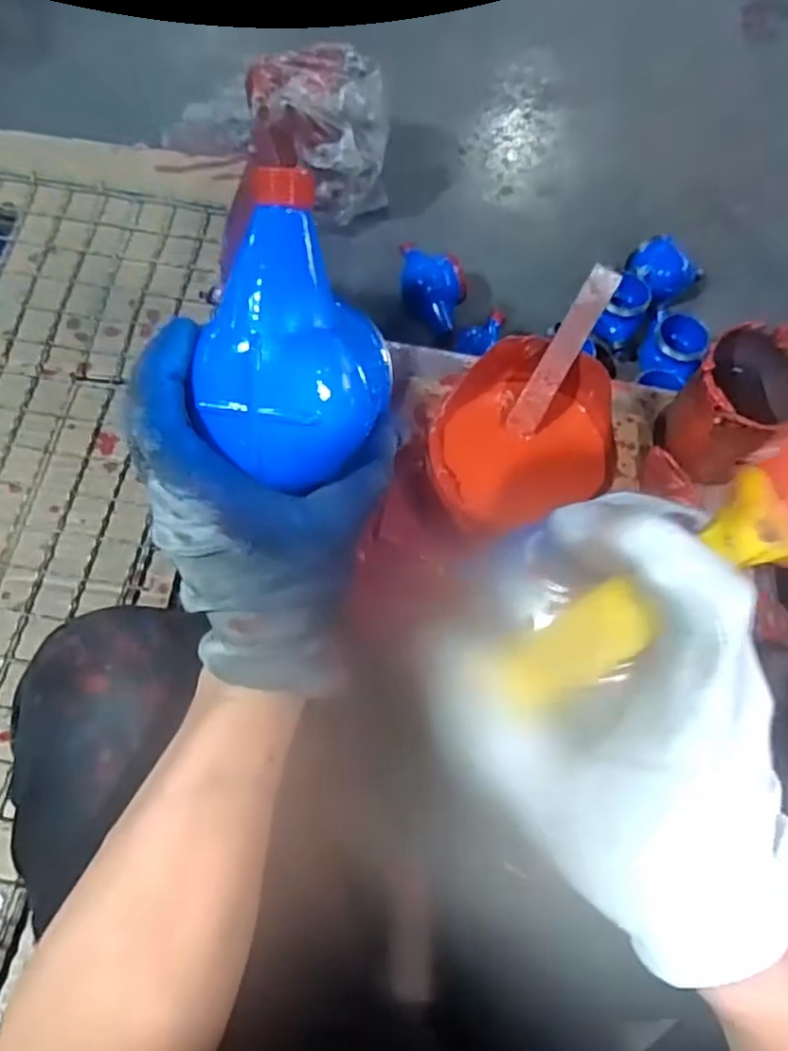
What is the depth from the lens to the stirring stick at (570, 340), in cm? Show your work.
Opposite edges: (611, 268), (516, 431)
Real size parallel to the image plane ≈ 16.2 cm
Apparent size = √((611 - 516)² + (431 - 268)²) = 189 px
Focal length ≈ 690 px
Distance = focal length × real size / apparent size = 690 × 16.2 / 189 = 59.1 cm
